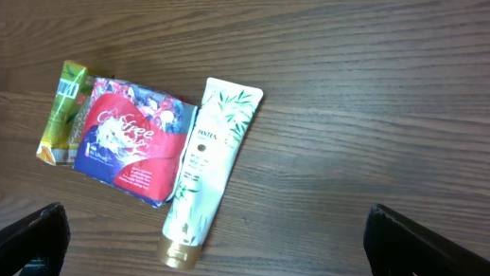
(1) By how much, and which way, is the barcode off to the side of the gripper (cm)? No need to be exact. Don't use digits.
Solution: left by nineteen centimetres
(2) For this image, determine the depth of the barcode. I need it in cm. No need to be exact. Don't use digits.
Solution: thirty-eight centimetres
